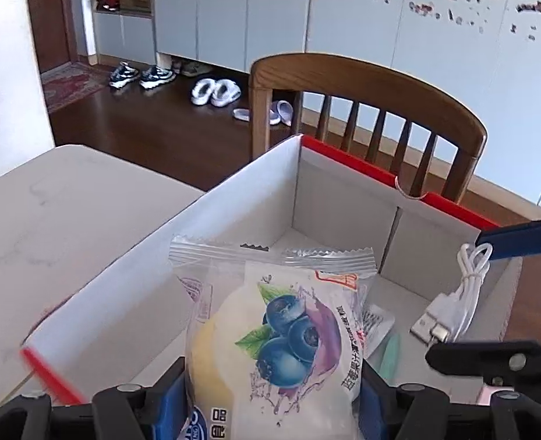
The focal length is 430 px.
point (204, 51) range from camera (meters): 2.3
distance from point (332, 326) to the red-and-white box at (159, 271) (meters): 0.2
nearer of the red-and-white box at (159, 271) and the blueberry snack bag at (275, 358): blueberry snack bag
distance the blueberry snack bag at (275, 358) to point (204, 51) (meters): 2.4
